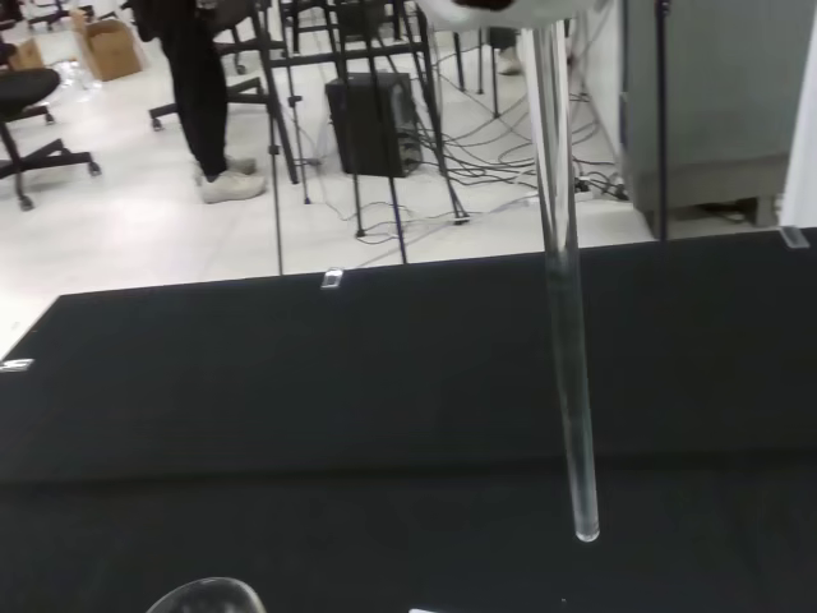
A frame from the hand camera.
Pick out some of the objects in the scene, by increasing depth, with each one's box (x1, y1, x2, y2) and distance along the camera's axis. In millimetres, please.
gray metal cabinet: [622, 0, 817, 212], 1994 mm
black computer case: [326, 73, 423, 178], 2734 mm
black office chair: [0, 69, 101, 211], 3116 mm
cardboard box: [71, 10, 142, 82], 4676 mm

